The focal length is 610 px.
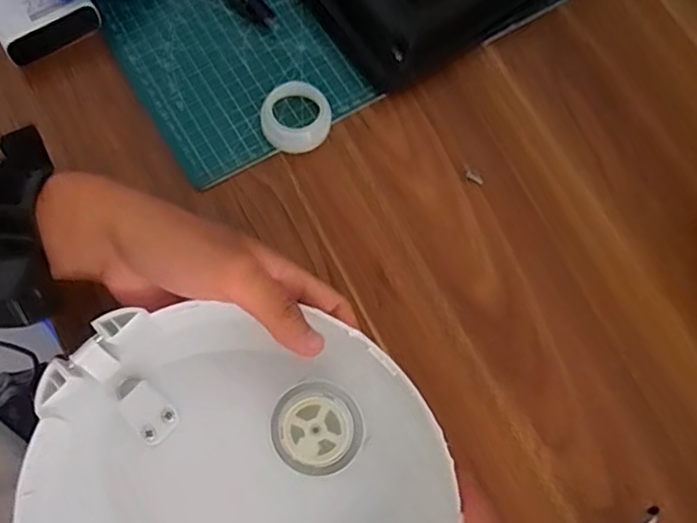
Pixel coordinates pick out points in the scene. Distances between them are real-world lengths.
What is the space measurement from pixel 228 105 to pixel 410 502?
0.273 m

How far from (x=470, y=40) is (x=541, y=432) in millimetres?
258

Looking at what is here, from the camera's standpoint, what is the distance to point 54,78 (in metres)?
0.404

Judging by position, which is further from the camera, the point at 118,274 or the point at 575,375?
the point at 575,375

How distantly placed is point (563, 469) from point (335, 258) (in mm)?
179

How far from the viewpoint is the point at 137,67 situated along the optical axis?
40.8 cm

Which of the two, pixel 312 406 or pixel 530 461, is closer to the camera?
pixel 312 406

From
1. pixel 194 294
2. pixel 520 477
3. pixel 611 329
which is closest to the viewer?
pixel 194 294

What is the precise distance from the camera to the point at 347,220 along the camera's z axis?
15.47 inches

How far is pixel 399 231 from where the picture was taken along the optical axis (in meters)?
0.395

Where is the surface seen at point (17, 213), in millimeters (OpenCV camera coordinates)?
(-166, -24, 289)

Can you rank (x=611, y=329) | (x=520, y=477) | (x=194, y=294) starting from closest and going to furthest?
(x=194, y=294) → (x=520, y=477) → (x=611, y=329)

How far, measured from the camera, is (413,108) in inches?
16.50

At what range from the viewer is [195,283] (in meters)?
0.284

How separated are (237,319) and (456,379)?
0.140 meters

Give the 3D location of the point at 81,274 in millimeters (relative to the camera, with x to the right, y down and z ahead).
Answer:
(-139, 6, 303)

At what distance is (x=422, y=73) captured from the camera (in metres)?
0.423

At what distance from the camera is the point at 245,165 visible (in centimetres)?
40.1

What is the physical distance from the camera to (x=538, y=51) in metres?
0.455

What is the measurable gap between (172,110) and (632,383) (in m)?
0.337

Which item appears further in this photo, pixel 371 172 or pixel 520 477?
pixel 371 172

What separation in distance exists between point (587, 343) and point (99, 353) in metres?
0.289

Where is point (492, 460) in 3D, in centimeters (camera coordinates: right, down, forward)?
(8.2, 11.6, 36.2)
